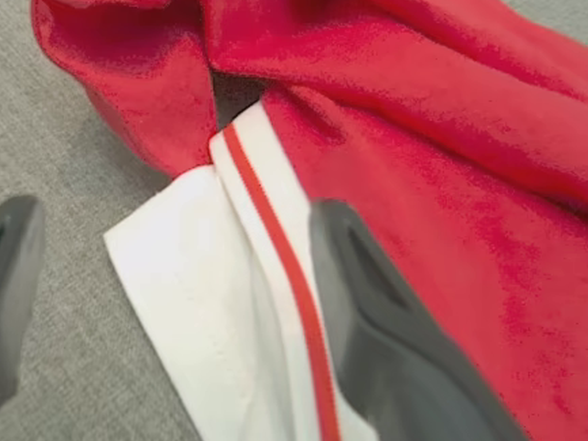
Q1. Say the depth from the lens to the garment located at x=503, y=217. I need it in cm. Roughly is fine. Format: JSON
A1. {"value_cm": 17}

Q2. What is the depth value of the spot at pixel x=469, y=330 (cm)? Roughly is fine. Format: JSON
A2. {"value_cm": 15}

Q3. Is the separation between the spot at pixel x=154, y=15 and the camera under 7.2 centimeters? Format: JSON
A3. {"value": false}

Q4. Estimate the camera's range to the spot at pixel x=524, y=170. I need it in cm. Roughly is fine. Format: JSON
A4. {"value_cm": 16}

